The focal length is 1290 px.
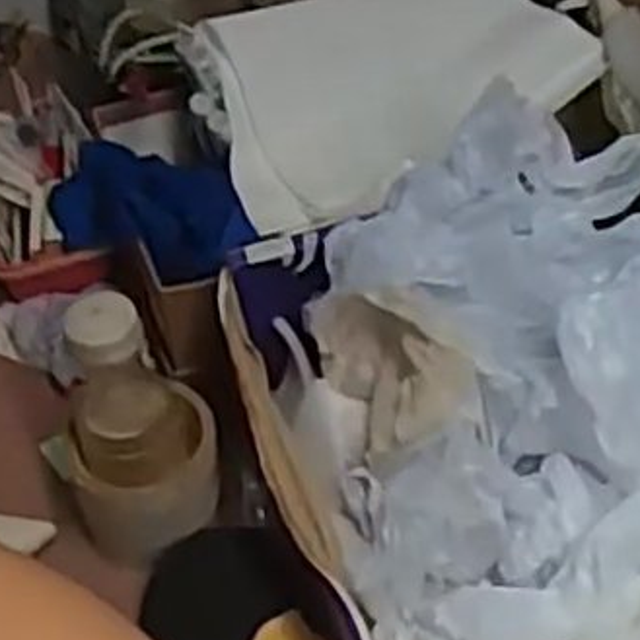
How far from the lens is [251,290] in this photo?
75.5 centimetres

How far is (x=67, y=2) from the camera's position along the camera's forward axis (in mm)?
1047

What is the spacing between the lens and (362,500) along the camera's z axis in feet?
2.230

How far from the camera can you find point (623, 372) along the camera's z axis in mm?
616

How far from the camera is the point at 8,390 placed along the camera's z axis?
2.938ft

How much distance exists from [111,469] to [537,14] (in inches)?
16.76

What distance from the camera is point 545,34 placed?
0.878 metres

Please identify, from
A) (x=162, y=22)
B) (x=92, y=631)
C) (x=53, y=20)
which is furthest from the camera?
(x=53, y=20)

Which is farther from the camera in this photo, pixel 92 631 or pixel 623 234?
pixel 623 234

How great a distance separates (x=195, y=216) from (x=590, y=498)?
1.021 ft

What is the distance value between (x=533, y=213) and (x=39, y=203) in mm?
335

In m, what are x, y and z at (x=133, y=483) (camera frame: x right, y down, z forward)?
(-0.104, 0.092, 0.725)

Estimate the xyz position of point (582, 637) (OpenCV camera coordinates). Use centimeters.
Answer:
(12.6, 15.2, 60.1)

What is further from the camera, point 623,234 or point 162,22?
point 162,22

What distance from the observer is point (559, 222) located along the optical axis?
0.736 metres

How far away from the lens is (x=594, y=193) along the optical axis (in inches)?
28.78

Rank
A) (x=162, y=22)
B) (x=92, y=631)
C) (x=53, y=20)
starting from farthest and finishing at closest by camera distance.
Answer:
(x=53, y=20) → (x=162, y=22) → (x=92, y=631)

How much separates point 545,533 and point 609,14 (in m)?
0.462

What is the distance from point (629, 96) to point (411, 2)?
0.596 ft

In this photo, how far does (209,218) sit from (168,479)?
172 millimetres

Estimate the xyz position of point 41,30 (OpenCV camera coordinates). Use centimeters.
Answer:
(-22.2, -23.1, 107.5)

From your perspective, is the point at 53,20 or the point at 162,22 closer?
the point at 162,22

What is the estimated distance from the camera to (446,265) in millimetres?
692
